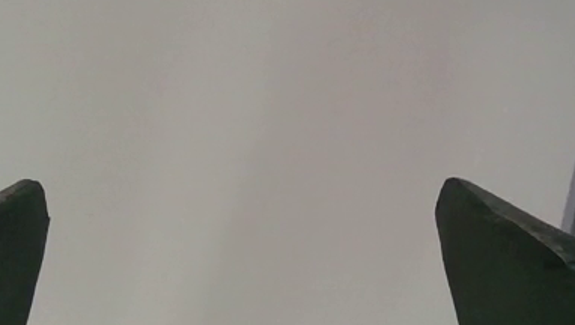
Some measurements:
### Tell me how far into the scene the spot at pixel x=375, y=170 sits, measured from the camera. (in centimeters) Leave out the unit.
40.3

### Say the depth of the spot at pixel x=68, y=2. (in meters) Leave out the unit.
0.349

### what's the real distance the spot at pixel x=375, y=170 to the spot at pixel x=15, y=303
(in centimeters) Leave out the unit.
29.7

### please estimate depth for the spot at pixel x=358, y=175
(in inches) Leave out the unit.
15.7

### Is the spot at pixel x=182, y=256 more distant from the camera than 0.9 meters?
no

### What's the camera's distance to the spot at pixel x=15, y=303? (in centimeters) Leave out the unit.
12.6

